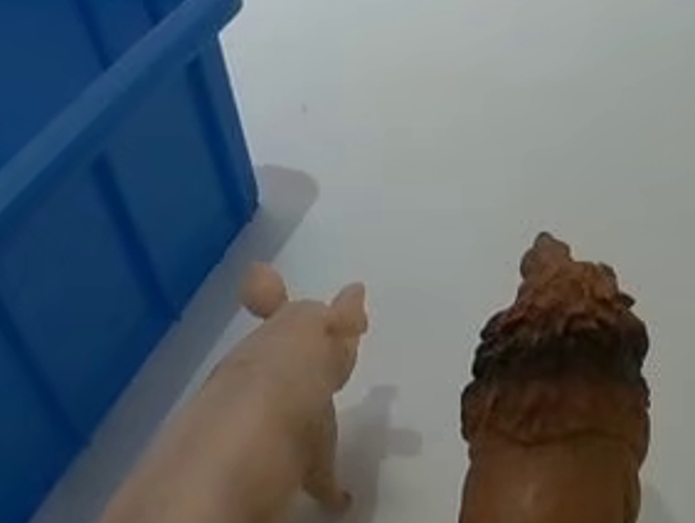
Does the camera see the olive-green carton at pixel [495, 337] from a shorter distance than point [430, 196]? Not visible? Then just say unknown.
unknown
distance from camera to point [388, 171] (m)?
0.326 m
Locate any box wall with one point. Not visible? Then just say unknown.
[43, 284]
